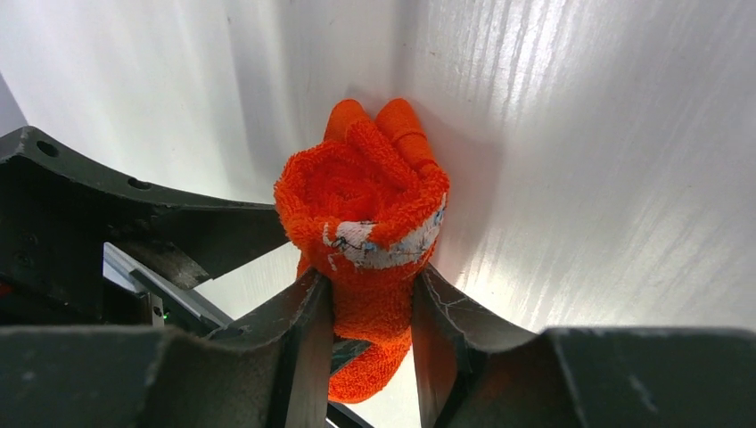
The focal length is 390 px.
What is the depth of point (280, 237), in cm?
19.9
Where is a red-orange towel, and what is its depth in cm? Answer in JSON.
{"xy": [360, 192], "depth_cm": 13.0}
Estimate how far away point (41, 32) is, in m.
0.308
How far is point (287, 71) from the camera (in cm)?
16.5
